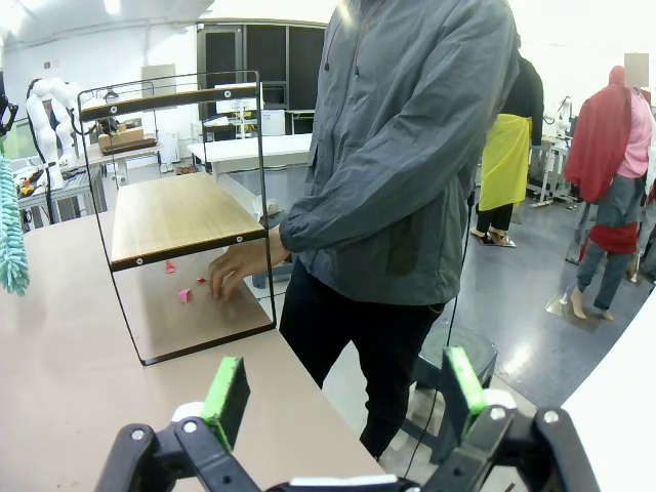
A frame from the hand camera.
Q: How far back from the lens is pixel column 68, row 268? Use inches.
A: roughly 28.0 in
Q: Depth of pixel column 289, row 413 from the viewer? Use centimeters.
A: roughly 40.3 cm
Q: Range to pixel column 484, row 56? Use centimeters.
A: roughly 39.5 cm
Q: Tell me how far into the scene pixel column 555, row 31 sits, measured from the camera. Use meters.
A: roughly 4.408 m
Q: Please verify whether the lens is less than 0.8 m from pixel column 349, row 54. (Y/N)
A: Y
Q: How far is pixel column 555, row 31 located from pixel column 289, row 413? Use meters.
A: roughly 6.711 m
